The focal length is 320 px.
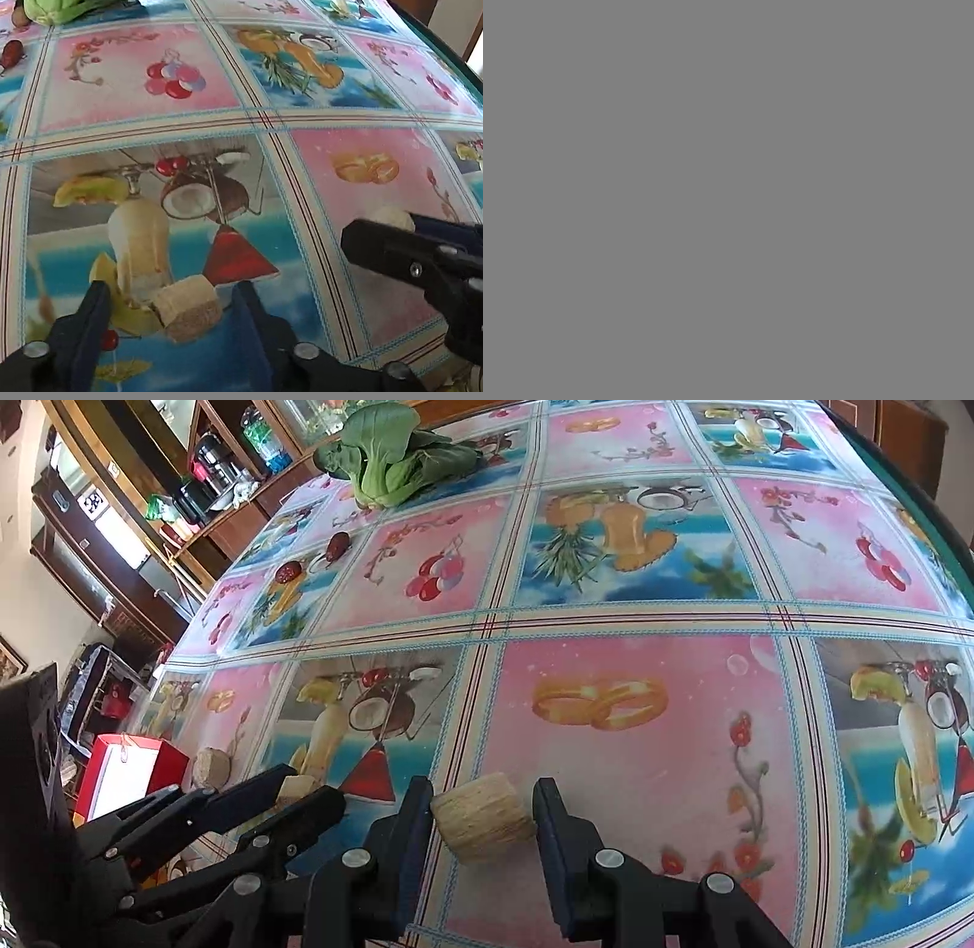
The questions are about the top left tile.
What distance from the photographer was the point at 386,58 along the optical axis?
0.300 metres

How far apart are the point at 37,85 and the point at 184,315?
7.36 inches

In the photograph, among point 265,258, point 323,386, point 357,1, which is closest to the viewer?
point 323,386

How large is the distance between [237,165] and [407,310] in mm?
116

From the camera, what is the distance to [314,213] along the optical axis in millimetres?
160

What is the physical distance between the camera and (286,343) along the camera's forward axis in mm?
84

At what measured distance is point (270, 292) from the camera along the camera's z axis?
132mm

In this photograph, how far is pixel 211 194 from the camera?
154 mm

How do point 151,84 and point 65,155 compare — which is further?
point 151,84

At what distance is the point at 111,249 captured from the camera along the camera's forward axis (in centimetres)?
12.8

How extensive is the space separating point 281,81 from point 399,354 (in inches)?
7.36

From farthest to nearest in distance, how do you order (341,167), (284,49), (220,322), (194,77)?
(284,49), (194,77), (341,167), (220,322)

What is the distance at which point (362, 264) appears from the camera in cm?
12.3

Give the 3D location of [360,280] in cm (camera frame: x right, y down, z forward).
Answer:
(5.9, 3.9, 14.4)

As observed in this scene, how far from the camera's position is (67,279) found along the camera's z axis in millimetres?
116

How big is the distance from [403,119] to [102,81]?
227 mm

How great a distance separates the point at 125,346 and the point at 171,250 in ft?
0.149

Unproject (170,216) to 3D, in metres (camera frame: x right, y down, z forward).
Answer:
(-0.032, 0.009, 0.143)

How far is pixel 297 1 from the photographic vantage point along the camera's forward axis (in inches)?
13.61

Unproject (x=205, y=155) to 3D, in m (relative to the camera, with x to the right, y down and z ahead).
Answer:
(-0.019, -0.021, 0.167)

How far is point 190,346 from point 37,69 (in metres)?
0.220

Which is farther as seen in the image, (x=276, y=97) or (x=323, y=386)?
(x=276, y=97)

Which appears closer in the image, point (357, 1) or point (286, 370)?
point (286, 370)
